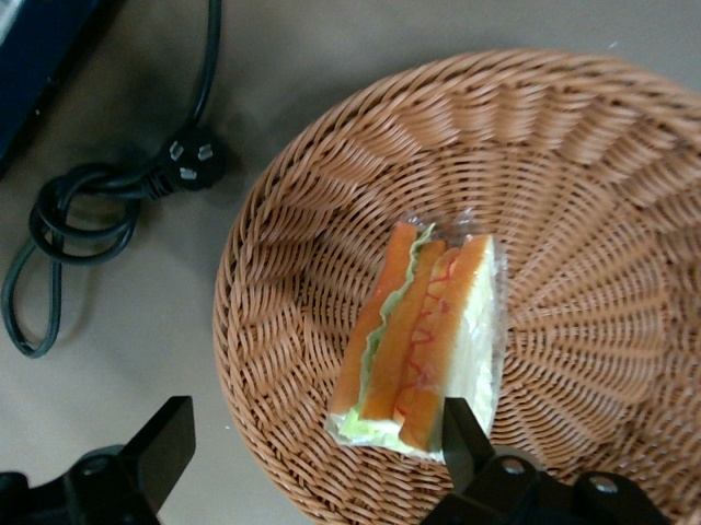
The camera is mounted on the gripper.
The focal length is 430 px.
Which one is more in the foreground, point x=137, y=336 or the plug at pixel x=181, y=164? Reply in plain English.
The plug at pixel x=181, y=164 is closer to the camera.
Quick one: depth of point x=513, y=23? Reply in plain English.
The camera is 21.9 cm from point x=513, y=23.
How far apart, point to point, are point x=137, y=336 and the plug at pixel x=181, y=164? Reply in plain English.
I get 14.0 cm.
Which would the camera see as farther away: point x=536, y=497 or point x=636, y=18? Reply in plain English.
Point x=636, y=18 sits farther back.
Work out how far point x=242, y=408 is from the camera's viewpoint. Reply in plain English.
The depth is 24.4 cm.
Distance of point x=410, y=264 from the lens? Reply in plain English.
Somewhere near 20.7 cm.
How much distance separates the camera from point x=182, y=149? Reply in plain English.
23.7 cm or so.
Give me the direct distance from point x=410, y=264 to point x=242, y=408. Reply in plain English.
12.9 cm
